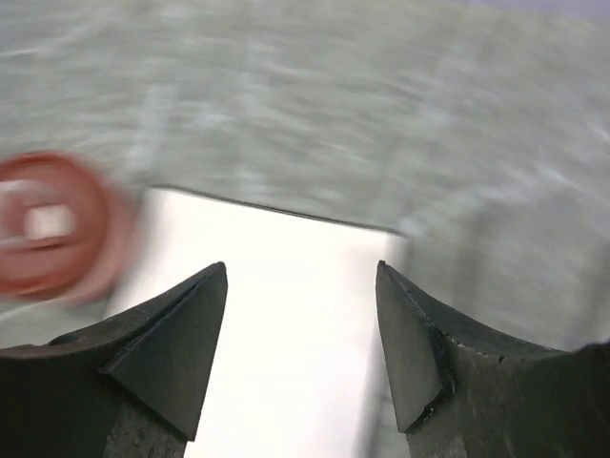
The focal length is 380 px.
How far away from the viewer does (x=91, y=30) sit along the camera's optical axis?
42.2cm

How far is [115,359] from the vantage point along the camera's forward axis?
0.068 meters

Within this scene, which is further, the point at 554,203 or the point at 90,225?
the point at 554,203

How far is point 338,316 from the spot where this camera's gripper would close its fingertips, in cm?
15.5

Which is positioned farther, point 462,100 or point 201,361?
point 462,100

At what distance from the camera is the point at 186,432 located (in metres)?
0.104

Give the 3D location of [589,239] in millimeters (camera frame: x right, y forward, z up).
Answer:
(237, 317, -11)

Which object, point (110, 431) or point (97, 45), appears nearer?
point (110, 431)

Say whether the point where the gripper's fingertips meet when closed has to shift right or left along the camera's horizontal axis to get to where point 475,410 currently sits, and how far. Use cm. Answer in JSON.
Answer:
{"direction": "right", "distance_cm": 3.1}

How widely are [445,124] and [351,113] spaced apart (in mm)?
92

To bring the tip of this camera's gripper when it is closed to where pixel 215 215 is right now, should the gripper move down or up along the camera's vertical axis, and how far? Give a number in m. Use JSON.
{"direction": "up", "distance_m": 0.029}

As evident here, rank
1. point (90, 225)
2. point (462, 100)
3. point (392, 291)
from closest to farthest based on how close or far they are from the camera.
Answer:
point (392, 291) < point (90, 225) < point (462, 100)

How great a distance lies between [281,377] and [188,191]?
17.2 cm

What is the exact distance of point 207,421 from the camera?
274mm

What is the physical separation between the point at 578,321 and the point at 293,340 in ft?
0.748

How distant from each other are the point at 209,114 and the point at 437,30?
0.257 m

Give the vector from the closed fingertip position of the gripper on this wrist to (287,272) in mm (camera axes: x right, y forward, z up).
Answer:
(-15, 156, -18)

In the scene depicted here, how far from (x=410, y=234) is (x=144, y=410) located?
0.908 feet

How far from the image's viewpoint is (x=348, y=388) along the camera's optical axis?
276 mm

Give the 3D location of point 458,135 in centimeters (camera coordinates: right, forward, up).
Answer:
(14.0, 35.5, 8.8)

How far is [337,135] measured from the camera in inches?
14.25

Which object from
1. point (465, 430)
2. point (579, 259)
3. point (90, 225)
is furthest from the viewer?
point (579, 259)

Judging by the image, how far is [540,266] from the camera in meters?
0.312

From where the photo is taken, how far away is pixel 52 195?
27.9 cm

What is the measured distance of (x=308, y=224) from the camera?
0.313 m

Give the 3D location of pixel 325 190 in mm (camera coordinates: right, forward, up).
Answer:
(12, 344, 34)

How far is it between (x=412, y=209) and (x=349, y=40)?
0.201m
